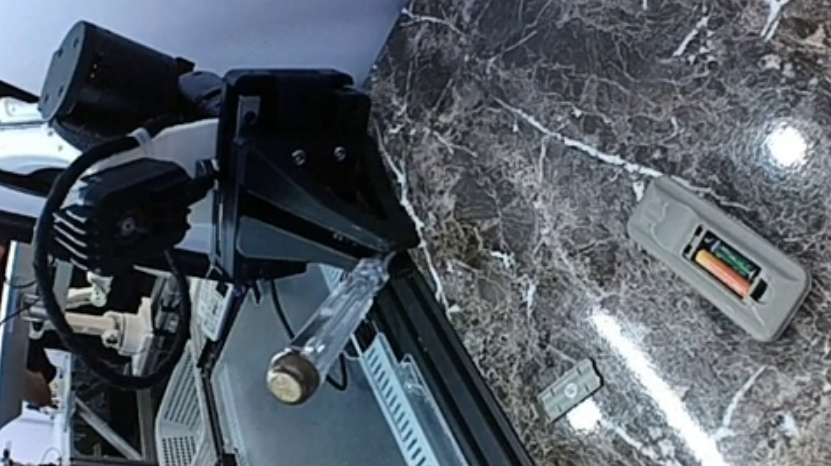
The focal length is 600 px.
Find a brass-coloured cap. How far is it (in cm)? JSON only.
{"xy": [293, 375], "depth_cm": 14.8}
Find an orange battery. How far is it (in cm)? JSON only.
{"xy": [705, 258], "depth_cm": 33.0}
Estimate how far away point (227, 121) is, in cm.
25.8
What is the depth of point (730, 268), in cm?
31.5
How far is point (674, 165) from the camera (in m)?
0.382
